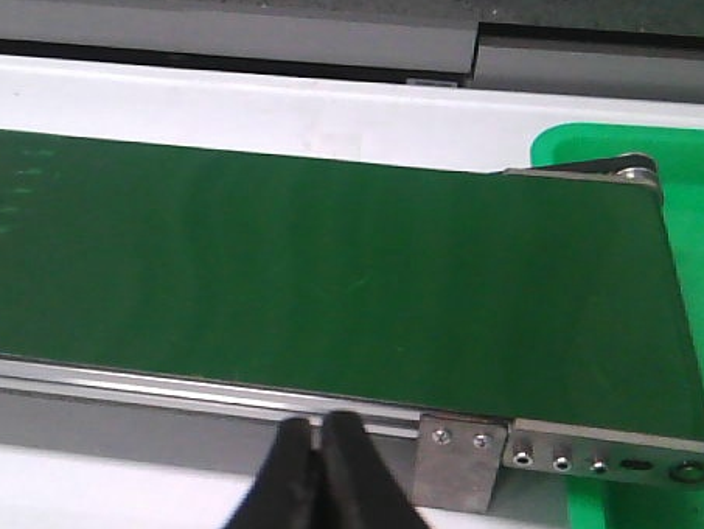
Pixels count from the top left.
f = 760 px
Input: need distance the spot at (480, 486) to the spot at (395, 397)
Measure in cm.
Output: Approximately 5.9cm.
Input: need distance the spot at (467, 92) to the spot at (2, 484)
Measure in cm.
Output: Approximately 40.0cm.
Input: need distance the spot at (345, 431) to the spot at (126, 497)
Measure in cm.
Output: Approximately 26.7cm.
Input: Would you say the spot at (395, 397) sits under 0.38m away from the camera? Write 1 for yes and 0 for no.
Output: 1
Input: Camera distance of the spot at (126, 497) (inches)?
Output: Depth: 13.3in.
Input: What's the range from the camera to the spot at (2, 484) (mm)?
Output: The depth is 340mm.
